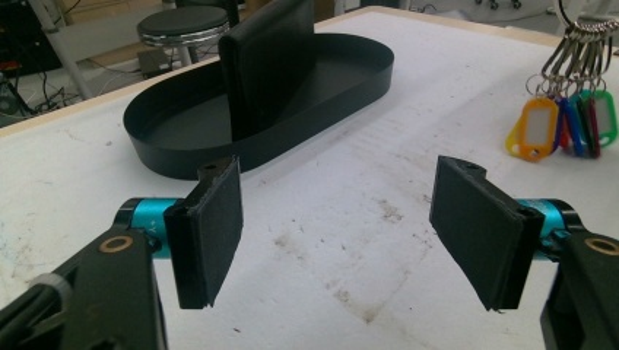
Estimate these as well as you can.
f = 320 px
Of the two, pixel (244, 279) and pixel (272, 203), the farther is pixel (272, 203).
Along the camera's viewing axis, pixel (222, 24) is 106.6 cm out.
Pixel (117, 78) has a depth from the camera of 198.0 cm.
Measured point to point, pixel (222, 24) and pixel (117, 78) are 129.8 cm apart.
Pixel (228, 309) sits 17.0 cm from the camera.
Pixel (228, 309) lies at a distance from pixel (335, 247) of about 7.1 cm.
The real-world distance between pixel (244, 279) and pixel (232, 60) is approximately 14.9 cm.
